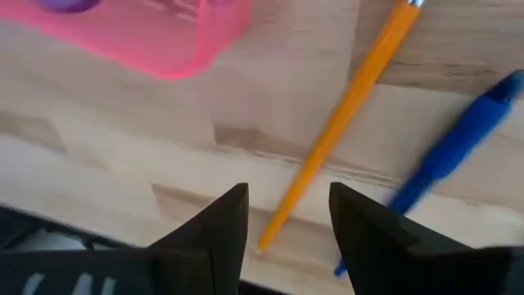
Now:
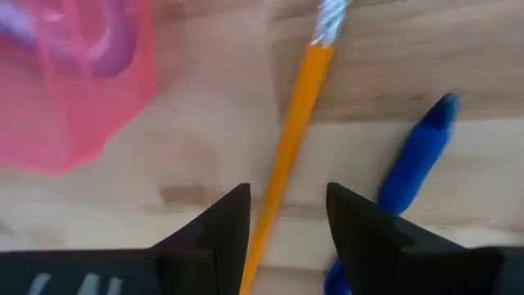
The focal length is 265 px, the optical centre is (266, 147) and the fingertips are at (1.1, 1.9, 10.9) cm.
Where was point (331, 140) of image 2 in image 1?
[392, 102]
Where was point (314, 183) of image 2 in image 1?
[363, 144]
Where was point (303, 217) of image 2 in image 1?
[344, 174]
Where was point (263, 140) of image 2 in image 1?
[323, 97]
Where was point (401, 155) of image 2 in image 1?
[455, 125]
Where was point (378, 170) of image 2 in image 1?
[428, 138]
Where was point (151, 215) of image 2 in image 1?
[200, 151]
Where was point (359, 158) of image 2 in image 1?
[414, 124]
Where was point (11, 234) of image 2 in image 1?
[65, 154]
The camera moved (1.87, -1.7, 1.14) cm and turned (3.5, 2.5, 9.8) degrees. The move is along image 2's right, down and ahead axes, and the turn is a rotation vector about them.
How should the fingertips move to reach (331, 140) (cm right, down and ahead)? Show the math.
Same point in image 1: (392, 102)
Lens distortion: small
With the camera's turn undone = (392, 102) rotated by (-3.5, -2.5, -9.8) degrees = (369, 100)
Disparity in y = 100 - 140 = -40 px
Pixels from centre = 100 - 147 = -47 px
Depth = (focal length * move down - pixels from centre * move ahead) / disparity = (265 * (-1.7) - (-47) * 1.14) / (-40) = (-450.5 - (-53.58)) / (-40) = -396.92 / (-40) = 9.9 cm
Right of the camera = (x - centre x) * depth / focal length = (331 - 266) * 9.9 / 265 = 2.4 cm
Down from the camera = (y - centre y) * depth / focal length = (140 - 147) * 9.9 / 265 = -0.3 cm
From the fingertips = (right, down, depth) - fingertips = (2.4, -0.3, 9.9) - (1.1, 1.9, 10.9) = (1.3, -2.2, -1.0) cm
Between the fingers? no
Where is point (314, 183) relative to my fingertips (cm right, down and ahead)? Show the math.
Same point in image 1: (363, 144)
Lens distortion: small
With the camera's turn undone = (363, 144) rotated by (-3.5, -2.5, -9.8) degrees = (350, 145)
Disparity in y = 145 - 183 = -38 px
Pixels from centre = 145 - 147 = -2 px
Depth = (focal length * move down - pixels from centre * move ahead) / disparity = (265 * (-1.7) - (-2) * 1.14) / (-38) = (-450.5 - (-2.28)) / (-38) = -448.22 / (-38) = 11.8 cm
Right of the camera = (x - centre x) * depth / focal length = (314 - 266) * 11.8 / 265 = 2.1 cm
Down from the camera = (y - centre y) * depth / focal length = (183 - 147) * 11.8 / 265 = 1.6 cm
From the fingertips = (right, down, depth) - fingertips = (2.1, 1.6, 11.8) - (1.1, 1.9, 10.9) = (1.0, -0.3, 0.9) cm
Between the fingers? maybe
